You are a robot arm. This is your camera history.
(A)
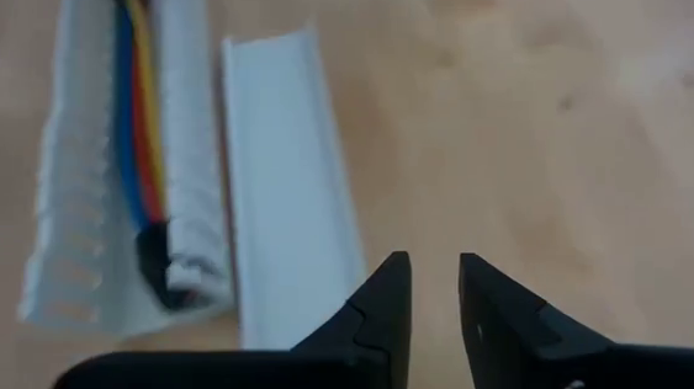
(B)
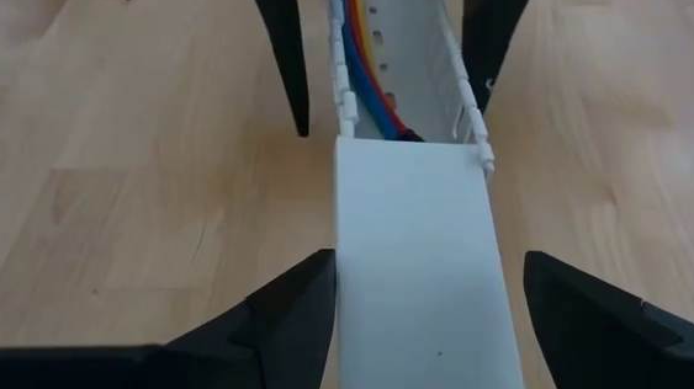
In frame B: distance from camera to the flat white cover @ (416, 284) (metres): 0.10
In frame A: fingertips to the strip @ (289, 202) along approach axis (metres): 0.09
